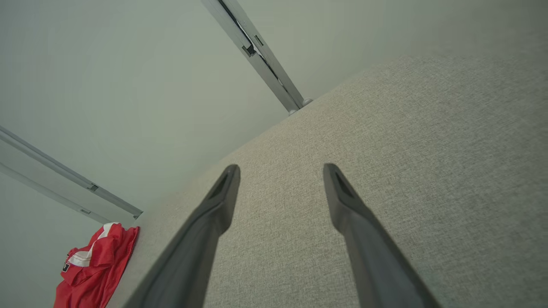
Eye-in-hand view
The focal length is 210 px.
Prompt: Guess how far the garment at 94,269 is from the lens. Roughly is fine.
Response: 41 centimeters

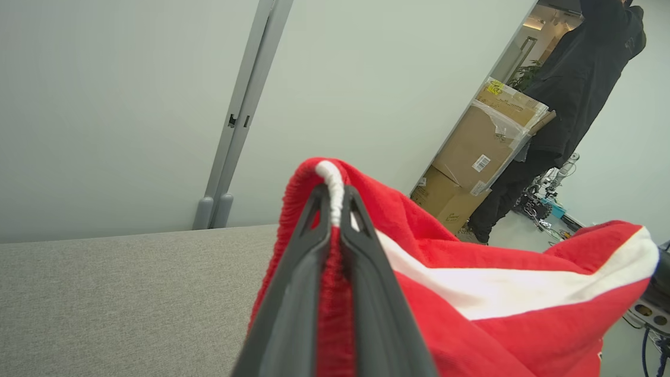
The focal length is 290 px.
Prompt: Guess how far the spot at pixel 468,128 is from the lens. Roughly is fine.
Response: 123 centimeters

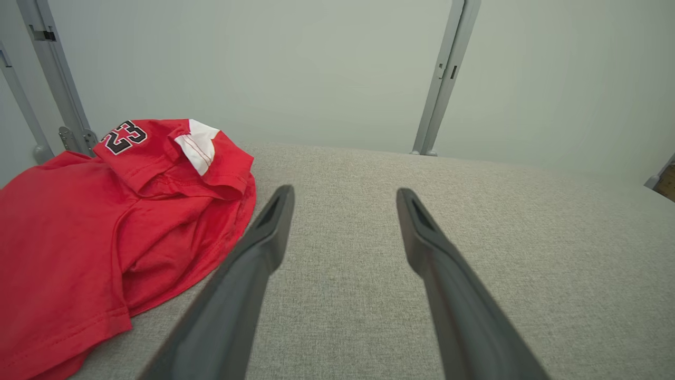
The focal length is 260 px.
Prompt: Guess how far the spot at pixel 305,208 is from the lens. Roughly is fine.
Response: 30 centimeters

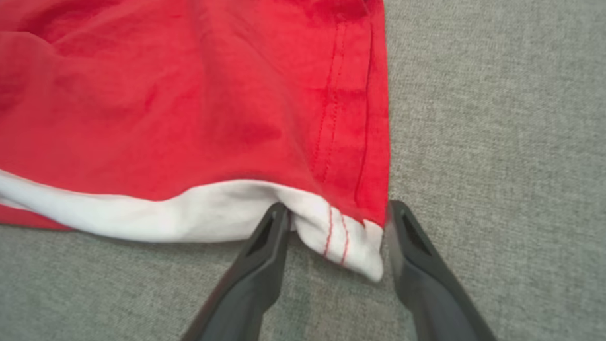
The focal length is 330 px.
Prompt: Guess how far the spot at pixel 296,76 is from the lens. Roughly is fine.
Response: 15 centimeters

